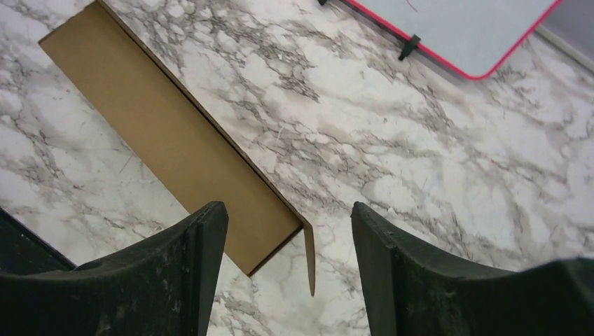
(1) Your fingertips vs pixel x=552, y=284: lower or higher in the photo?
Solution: Higher
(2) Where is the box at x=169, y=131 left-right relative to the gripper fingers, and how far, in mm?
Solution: Left: 97mm
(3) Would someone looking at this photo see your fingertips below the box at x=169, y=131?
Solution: Yes
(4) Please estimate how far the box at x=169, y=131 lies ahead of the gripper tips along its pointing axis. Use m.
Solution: Approx. 0.097m
